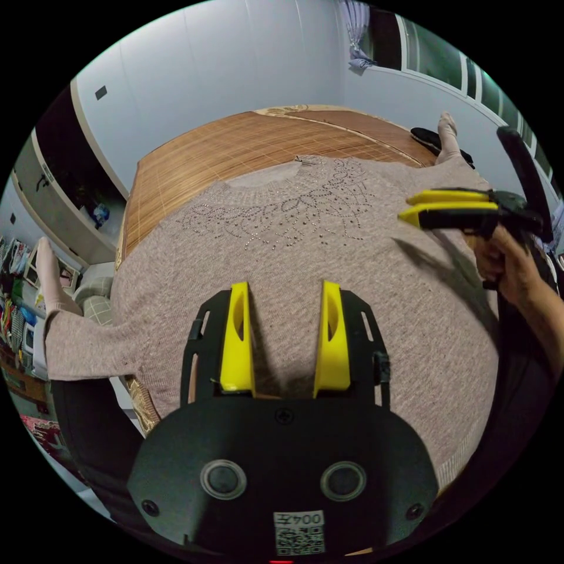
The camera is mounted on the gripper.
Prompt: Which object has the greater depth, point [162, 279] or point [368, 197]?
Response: Point [368, 197].

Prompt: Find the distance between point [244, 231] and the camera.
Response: 25.4 centimeters.

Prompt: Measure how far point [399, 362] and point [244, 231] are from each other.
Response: 28.9 centimeters.

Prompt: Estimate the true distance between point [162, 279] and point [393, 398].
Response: 36.5 centimeters.

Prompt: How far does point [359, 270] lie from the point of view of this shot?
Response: 21.7 centimeters.

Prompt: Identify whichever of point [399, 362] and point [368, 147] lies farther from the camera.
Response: Point [368, 147].

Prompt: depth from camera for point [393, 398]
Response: 14.6 centimeters.

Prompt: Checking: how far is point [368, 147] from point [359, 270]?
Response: 55.1 centimeters.

